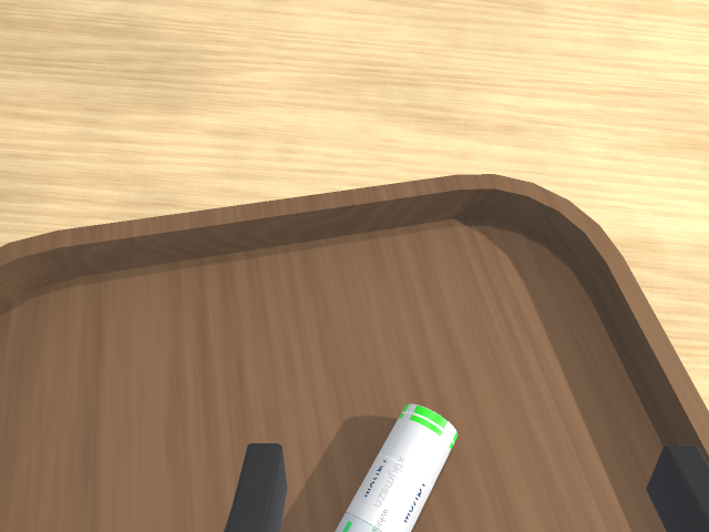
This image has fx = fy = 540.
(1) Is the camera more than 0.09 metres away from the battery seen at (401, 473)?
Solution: yes
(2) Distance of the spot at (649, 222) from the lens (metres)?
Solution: approx. 0.225 metres
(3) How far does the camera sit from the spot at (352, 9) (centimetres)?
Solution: approx. 29.5 centimetres
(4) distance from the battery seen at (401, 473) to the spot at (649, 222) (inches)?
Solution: approx. 6.2 inches
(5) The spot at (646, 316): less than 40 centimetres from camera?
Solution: yes
